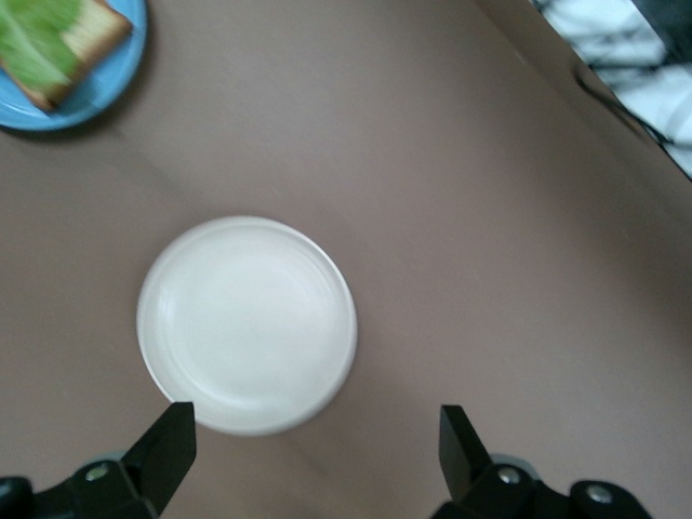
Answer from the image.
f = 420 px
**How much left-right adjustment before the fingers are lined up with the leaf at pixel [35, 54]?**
26.1 cm left

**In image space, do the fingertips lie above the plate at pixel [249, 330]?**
no

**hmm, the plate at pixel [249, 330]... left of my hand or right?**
left

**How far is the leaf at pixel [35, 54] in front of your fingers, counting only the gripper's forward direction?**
22.8 cm

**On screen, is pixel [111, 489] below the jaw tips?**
yes

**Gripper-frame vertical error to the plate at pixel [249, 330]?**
3.5 cm down

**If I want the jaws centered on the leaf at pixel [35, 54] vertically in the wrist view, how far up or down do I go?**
21.6 cm up

